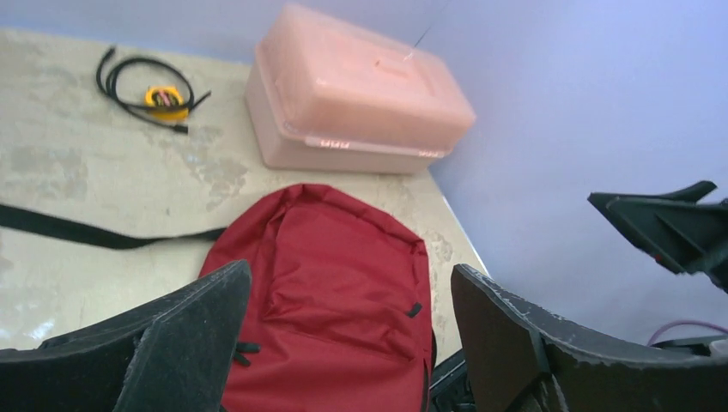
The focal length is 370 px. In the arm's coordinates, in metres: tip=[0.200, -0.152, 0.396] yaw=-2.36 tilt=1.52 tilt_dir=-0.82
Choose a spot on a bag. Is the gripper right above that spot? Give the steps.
Bag: at (337, 322)
Where the gripper would land: below the image
Error right in the image ≈ 0.147 m
Error up in the image ≈ 0.105 m
Image right, in the arm's axes = (cos(yaw), sin(yaw)) = (cos(-2.36), sin(-2.36)) = (-0.710, -0.704)
Image up, in the arm's axes = (-sin(yaw), cos(yaw)) = (0.704, -0.710)
Move = error right × image right + error up × image up = 0.147 × (-0.710, -0.704) + 0.105 × (0.704, -0.710) = (-0.030, -0.178) m
New position = tip + move = (0.200, -0.152) + (-0.030, -0.178) = (0.170, -0.330) m
Distance to move = √((-0.030)² + (-0.178)²) = 0.181 m
Lined up (within 0.02 m)? 0.181 ≥ 0.02, so no
